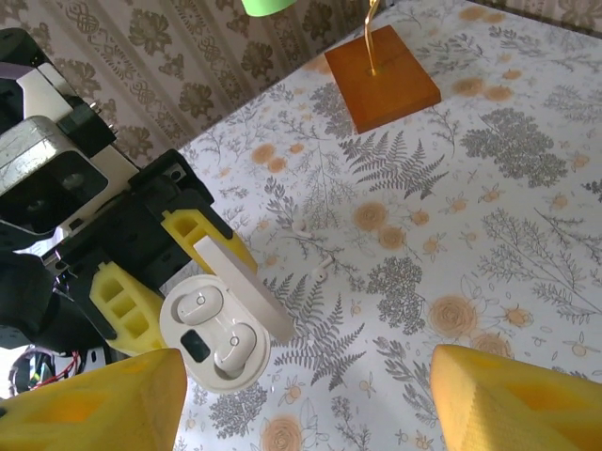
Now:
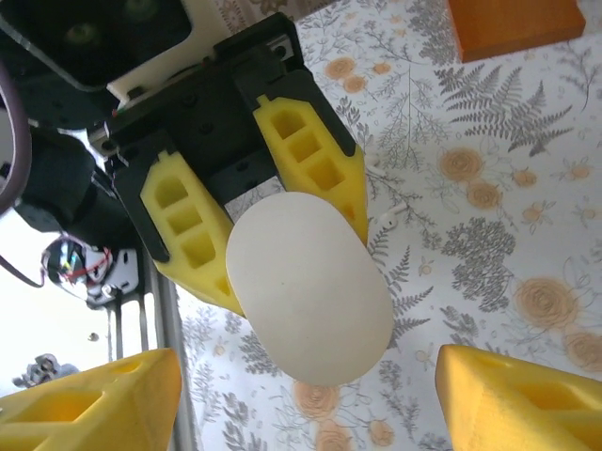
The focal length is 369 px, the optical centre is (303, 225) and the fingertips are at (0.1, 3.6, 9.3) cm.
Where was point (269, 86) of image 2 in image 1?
[169, 204]
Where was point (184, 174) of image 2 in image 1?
[119, 275]
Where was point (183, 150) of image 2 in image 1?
[116, 258]
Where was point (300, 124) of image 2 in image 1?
[194, 224]
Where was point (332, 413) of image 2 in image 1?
out of view
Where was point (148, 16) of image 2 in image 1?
[77, 184]
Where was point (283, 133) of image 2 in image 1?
[184, 233]
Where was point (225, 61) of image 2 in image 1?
[136, 192]
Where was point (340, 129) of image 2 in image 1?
[220, 222]
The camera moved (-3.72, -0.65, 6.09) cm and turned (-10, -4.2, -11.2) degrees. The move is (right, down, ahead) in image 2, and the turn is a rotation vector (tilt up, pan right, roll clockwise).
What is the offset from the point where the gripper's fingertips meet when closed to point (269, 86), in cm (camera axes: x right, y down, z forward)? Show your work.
Match in image 1: (169, 204)
Lens distortion: small
With the camera's turn undone = (169, 204) rotated by (10, 4.2, 11.2) degrees = (208, 116)
Disparity in x = 208 - 269 = -61 px
Pixels from centre = 208 - 303 = -95 px
Depth = (focal length * move right - pixels from centre * move ahead) / disparity = (369 * (-3.72) - (-95) * 6.09) / (-61) = (-1372.68 - (-578.55)) / (-61) = -794.13 / (-61) = 13.0 cm
Right of the camera = (x - centre x) * depth / focal length = (269 - 303) * 13.0 / 369 = -1.2 cm
Down from the camera = (y - centre y) * depth / focal length = (86 - 225) * 13.0 / 369 = -4.9 cm
From the fingertips = (right, down, depth) - fingertips = (-1.2, -4.9, 13.0) - (0.1, 3.6, 9.3) = (-1.3, -8.5, 3.7) cm
Between the fingers? no
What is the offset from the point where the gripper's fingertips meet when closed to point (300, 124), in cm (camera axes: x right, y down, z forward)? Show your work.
Match in image 1: (194, 224)
Lens distortion: small
With the camera's turn undone = (194, 224) rotated by (10, 4.2, 11.2) degrees = (229, 141)
Disparity in x = 229 - 300 = -71 px
Pixels from centre = 229 - 303 = -74 px
Depth = (focal length * move right - pixels from centre * move ahead) / disparity = (369 * (-3.72) - (-74) * 6.09) / (-71) = (-1372.68 - (-450.66)) / (-71) = -922.02 / (-71) = 13.0 cm
Right of the camera = (x - centre x) * depth / focal length = (300 - 303) * 13.0 / 369 = -0.1 cm
Down from the camera = (y - centre y) * depth / focal length = (124 - 225) * 13.0 / 369 = -3.6 cm
From the fingertips = (right, down, depth) - fingertips = (-0.1, -3.6, 13.0) - (0.1, 3.6, 9.3) = (-0.2, -7.2, 3.7) cm
Between the fingers? no
